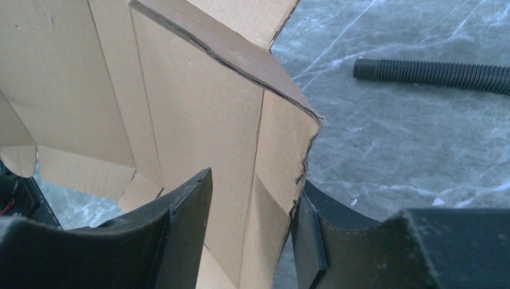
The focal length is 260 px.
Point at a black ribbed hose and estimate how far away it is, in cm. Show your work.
Location: (479, 77)
Edges: (431, 84), (433, 62)
Size in pixels = √((433 − 431)² + (84 − 62)²) = 22 px
Physical size ≈ 2.3 cm
Distance from the camera = focal length × physical size / size in pixels = 260 × 2.3 / 22 = 27.2 cm
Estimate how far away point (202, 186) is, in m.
0.120
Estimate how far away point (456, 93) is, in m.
0.275
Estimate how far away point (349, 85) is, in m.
0.329
